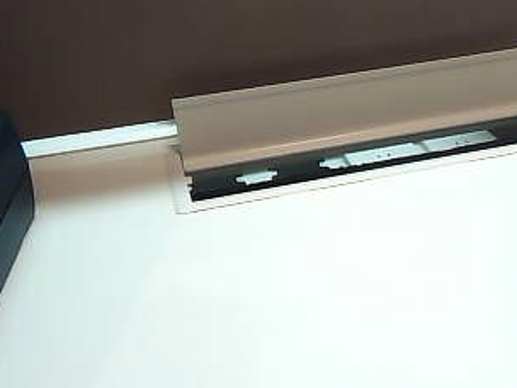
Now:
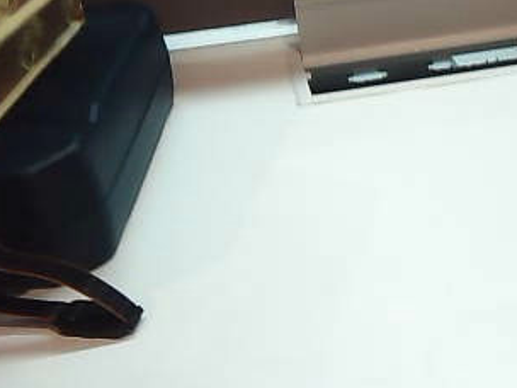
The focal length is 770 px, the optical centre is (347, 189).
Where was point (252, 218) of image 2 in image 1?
[120, 349]
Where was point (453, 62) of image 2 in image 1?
[345, 160]
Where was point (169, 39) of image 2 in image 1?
[29, 146]
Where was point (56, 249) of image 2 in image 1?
out of view
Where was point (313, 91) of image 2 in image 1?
[194, 197]
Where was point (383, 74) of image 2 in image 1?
[273, 174]
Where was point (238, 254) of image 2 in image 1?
out of view
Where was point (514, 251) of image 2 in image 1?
[414, 371]
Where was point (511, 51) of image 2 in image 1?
[403, 148]
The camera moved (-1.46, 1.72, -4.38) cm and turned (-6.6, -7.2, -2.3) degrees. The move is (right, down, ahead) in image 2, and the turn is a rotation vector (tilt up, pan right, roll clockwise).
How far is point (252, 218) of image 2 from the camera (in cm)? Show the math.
Same point in image 1: (120, 349)
Lens distortion: small
Without the rotation = (120, 349) rotated by (6.6, 7.2, 2.3) degrees = (221, 248)
Parallax in x = 221 − 252 = -31 px
Pixels from centre = 221 − 347 = -126 px
Depth = (focal length × move right − pixels from centre × move ahead) / parallax = (770 × (-1.46) − (-126) × (-4.38)) / (-31) = (-1124.2 − 551.88) / (-31) = -1676.08 / (-31) = 54.1 cm
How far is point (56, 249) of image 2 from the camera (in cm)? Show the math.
Same point in image 1: out of view, so can't triangulate
Depth ≈ 48.3 cm
